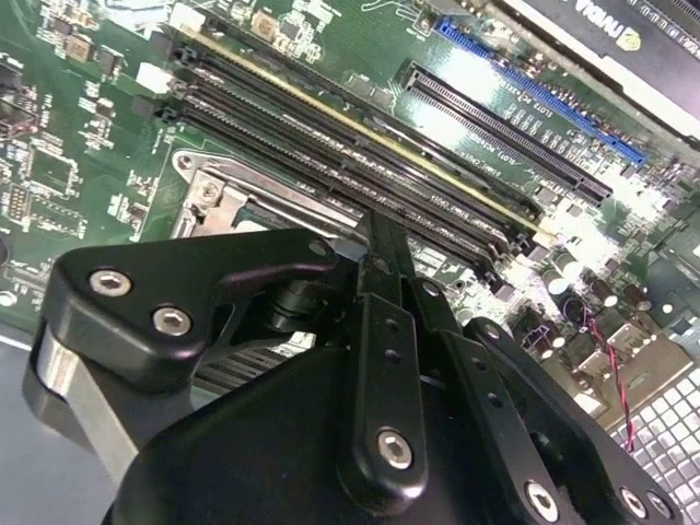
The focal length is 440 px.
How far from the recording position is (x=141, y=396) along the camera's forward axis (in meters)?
0.069

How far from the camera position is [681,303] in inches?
7.21

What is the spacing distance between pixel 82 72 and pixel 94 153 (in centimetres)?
2.9

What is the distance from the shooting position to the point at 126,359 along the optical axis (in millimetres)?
67

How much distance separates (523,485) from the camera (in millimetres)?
66

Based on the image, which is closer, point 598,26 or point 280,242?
point 598,26

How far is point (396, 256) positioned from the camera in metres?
0.136

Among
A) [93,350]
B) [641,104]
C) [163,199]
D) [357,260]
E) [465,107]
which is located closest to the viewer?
[93,350]

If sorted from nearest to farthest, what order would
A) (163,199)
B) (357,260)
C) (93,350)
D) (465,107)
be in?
(93,350)
(357,260)
(465,107)
(163,199)

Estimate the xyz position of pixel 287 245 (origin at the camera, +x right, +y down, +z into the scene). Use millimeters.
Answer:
(-15, -3, 107)

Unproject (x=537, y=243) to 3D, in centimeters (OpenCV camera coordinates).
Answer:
(7.3, -0.6, 16.6)

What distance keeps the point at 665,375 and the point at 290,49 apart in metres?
0.197

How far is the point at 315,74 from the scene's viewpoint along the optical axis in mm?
151

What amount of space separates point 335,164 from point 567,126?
0.088 meters

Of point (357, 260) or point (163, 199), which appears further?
point (163, 199)

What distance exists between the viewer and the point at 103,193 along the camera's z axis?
0.572 feet

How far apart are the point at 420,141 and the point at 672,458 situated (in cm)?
15.5

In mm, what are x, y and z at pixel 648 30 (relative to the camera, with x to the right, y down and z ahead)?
(58, -44, 83)

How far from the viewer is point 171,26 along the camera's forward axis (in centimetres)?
12.9

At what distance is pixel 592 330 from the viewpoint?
18.6 centimetres

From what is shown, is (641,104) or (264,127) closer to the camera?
(641,104)

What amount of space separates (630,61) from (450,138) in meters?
0.080

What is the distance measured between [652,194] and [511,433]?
0.148 m
